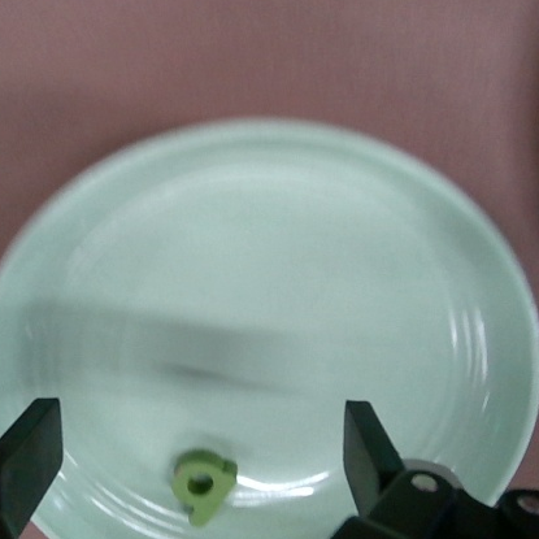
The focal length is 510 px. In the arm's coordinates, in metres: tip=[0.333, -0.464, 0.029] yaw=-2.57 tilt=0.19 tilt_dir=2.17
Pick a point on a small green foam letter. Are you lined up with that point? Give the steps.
Small green foam letter: at (201, 486)
Going straight down, the gripper lands at: (207, 375)
Error right in the picture ≈ -0.004 m
Error up in the picture ≈ -0.051 m
Picture right, in the arm's axes = (cos(yaw), sin(yaw)) = (cos(-2.57), sin(-2.57)) = (-0.841, -0.541)
Picture up, in the arm's axes = (-sin(yaw), cos(yaw)) = (0.541, -0.841)
Move = error right * picture right + error up * picture up = -0.004 * (-0.841, -0.541) + (-0.051) * (0.541, -0.841) = (-0.024, 0.045) m
Target = tip + move = (0.333, -0.464) + (-0.024, 0.045) = (0.309, -0.419) m
Length of the move = sqrt((-0.024)^2 + 0.045^2) = 0.051 m
Lined up (within 0.02 m)? 0.051 >= 0.02, so no
